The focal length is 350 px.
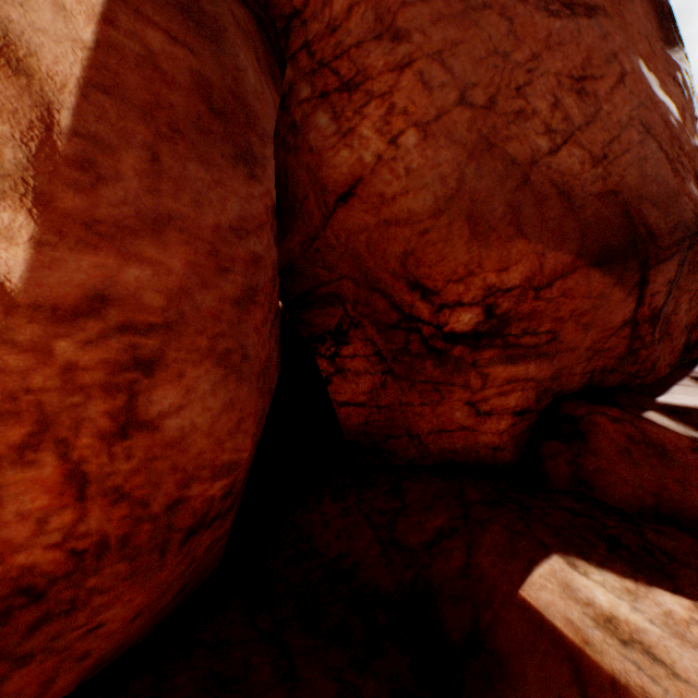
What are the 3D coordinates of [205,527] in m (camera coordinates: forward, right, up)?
(3.78, -1.55, -1.93)

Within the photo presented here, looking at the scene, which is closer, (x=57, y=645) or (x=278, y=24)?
(x=57, y=645)

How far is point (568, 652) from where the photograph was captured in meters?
3.93

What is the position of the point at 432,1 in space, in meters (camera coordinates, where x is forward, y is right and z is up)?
(5.10, 1.22, 5.08)

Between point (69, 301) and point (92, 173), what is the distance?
0.89 metres

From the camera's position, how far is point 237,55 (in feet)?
10.9

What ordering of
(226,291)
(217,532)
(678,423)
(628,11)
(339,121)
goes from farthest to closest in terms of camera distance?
(628,11) > (678,423) > (339,121) > (217,532) > (226,291)

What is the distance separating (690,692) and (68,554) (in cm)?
601

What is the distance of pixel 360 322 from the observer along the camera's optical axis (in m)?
6.74

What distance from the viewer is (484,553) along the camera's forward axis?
194 inches

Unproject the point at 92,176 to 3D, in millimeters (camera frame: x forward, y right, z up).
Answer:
(2387, -1756, 1182)

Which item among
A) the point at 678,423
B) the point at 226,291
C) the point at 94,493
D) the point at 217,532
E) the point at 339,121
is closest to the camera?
the point at 94,493

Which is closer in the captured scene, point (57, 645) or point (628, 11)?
point (57, 645)

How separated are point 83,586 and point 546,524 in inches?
235

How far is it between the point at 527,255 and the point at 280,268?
4.45 m

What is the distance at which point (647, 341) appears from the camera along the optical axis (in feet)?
23.4

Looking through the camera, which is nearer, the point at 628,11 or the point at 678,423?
the point at 678,423

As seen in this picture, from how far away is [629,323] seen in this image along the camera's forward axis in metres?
6.77

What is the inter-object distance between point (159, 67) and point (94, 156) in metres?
0.98

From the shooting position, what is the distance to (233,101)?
3.29m

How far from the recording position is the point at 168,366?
2.92 metres

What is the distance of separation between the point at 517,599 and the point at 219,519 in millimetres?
3836

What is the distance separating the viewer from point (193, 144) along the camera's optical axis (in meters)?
2.99
